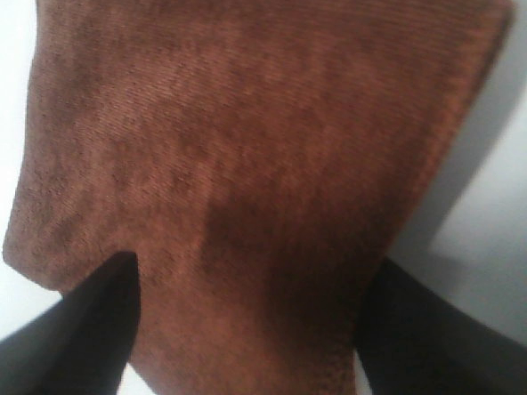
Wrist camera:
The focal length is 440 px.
Moving straight along its axis, the tool tip reaches the level of the towel at <242, 128> after fourteen millimetres.
The up/down offset of the towel at <242, 128> from the tool axis, in the tool frame, is thirty-nine millimetres up.
